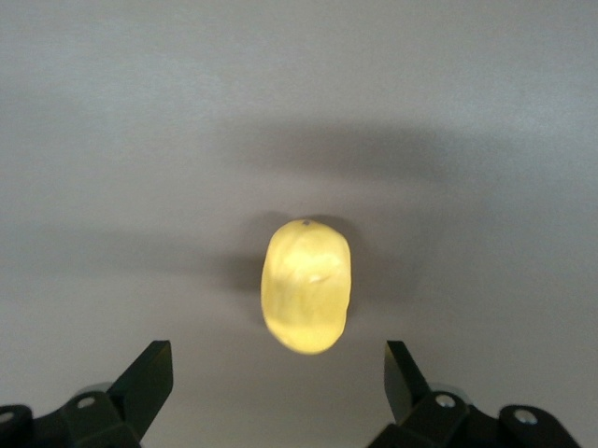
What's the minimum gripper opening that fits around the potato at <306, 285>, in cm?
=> 5.5 centimetres
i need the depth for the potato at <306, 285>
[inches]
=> 8.2 inches
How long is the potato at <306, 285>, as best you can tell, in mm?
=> 84 millimetres
